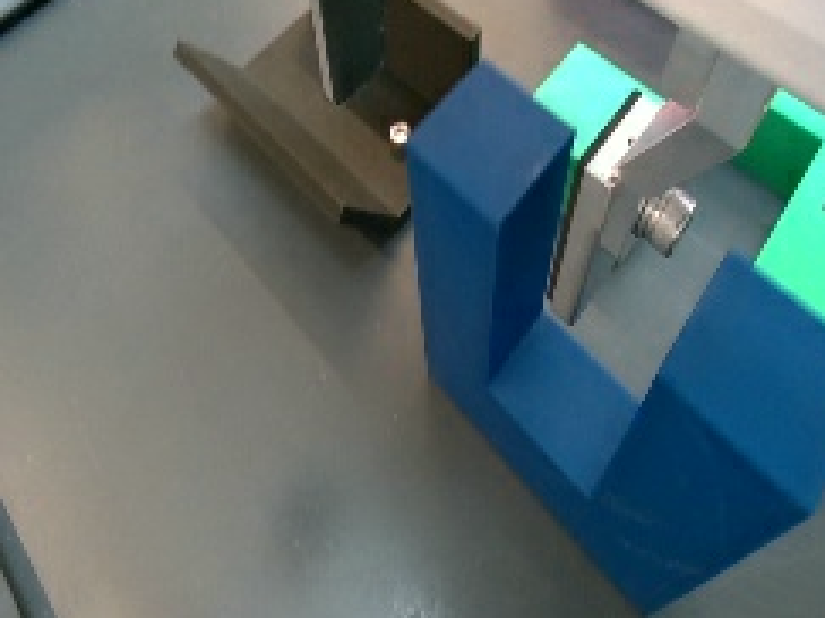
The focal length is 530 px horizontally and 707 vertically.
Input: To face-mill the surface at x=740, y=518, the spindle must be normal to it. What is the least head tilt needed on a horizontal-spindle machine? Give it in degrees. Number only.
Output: 0
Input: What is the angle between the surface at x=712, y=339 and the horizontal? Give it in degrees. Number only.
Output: 1
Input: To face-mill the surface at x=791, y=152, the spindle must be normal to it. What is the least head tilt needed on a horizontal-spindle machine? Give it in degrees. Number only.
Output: 0
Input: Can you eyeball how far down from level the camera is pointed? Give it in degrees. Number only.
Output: 60
